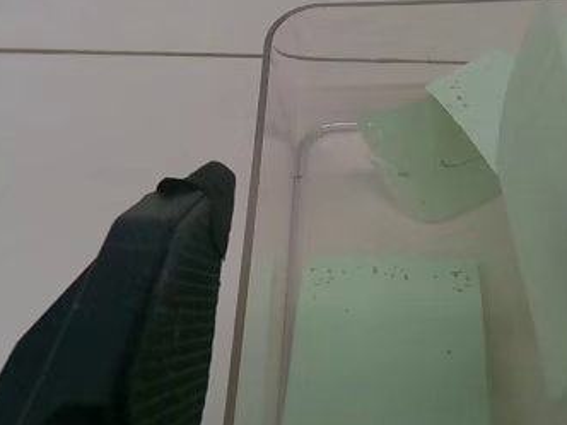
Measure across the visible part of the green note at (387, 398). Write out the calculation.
Actual size ≈ 5.3 cm
Opposite edges: (286, 398), (487, 398)
Apparent size = 487 - 286 = 201 px
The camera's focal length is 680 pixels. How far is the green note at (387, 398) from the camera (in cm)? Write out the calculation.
Depth = focal length × actual size / apparent size = 680 × 5.3 / 201 = 17.9 cm
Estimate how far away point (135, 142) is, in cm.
24.4
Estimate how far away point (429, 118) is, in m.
0.240
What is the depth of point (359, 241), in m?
0.219
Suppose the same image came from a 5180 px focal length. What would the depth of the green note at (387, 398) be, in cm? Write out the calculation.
Depth = focal length × actual size / apparent size = 5180 × 5.3 / 201 = 136.6 cm
